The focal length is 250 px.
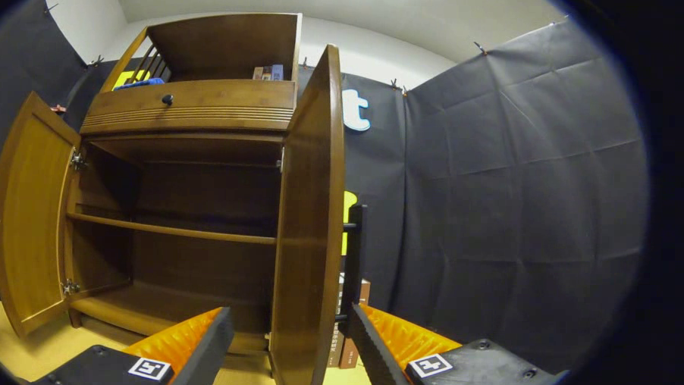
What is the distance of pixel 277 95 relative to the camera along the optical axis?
0.490 metres

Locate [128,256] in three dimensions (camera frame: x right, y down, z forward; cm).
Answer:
(-73.0, 25.8, 57.7)

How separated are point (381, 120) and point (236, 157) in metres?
0.921

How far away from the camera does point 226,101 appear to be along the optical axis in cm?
45.6

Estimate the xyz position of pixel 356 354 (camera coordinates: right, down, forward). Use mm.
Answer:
(63, 461, 493)

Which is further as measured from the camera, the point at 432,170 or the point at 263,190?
the point at 432,170

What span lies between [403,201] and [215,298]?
3.305 feet

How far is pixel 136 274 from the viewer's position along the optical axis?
0.592 m

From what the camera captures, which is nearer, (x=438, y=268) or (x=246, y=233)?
(x=246, y=233)

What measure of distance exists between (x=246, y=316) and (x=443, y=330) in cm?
81.8

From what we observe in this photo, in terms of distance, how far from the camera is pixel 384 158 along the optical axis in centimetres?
125.8

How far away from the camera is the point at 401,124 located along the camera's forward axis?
1.357 meters

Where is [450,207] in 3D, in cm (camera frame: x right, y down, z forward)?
(48.7, 6.9, 101.0)

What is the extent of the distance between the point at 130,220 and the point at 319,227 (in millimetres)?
800

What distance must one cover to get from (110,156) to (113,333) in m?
0.586

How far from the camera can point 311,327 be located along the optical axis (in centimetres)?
17.5

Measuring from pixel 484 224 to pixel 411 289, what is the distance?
491 mm

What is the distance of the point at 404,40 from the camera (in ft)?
7.386

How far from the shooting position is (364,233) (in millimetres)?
210

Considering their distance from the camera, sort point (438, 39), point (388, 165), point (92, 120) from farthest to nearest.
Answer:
point (438, 39)
point (388, 165)
point (92, 120)

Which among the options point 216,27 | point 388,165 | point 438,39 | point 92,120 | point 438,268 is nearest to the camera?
point 92,120

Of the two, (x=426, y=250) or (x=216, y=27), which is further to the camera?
(x=426, y=250)

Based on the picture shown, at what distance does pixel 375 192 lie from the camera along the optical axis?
1203 millimetres
